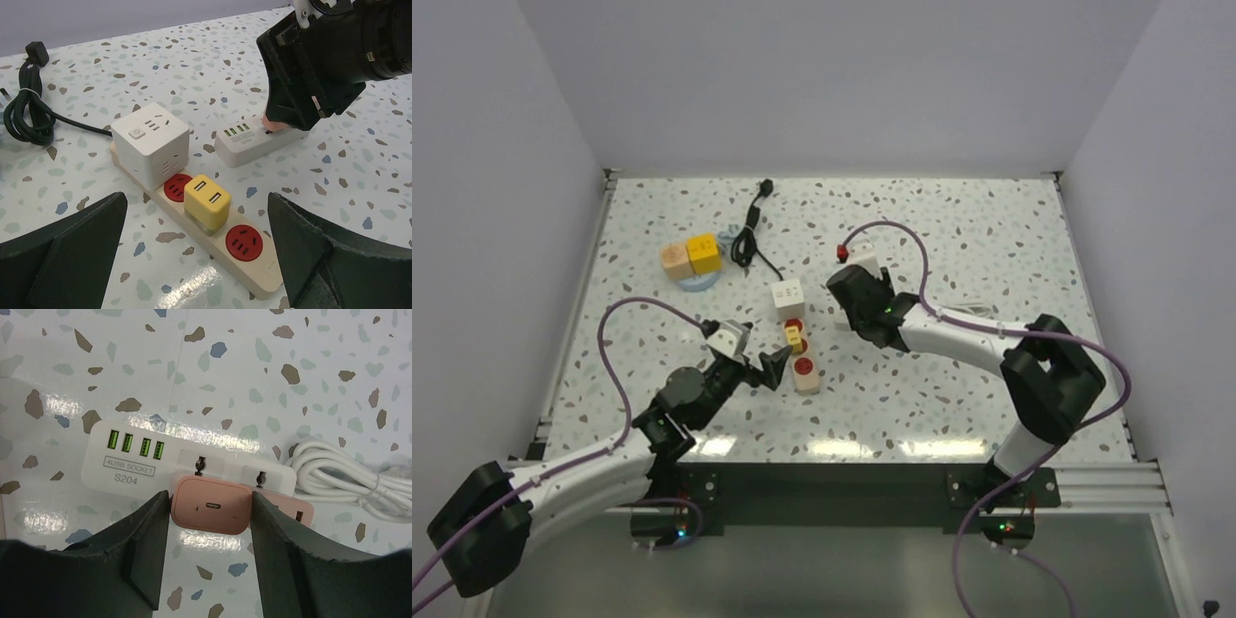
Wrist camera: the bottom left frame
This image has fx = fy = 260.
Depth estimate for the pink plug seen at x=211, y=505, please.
Around 13.9 centimeters.
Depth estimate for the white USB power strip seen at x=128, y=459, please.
Around 17.8 centimeters.
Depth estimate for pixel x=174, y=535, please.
Around 21.8 centimeters.
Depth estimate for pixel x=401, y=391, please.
Around 26.7 centimeters.
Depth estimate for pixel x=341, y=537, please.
Around 25.6 centimeters.
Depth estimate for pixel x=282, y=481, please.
Around 20.5 centimeters.
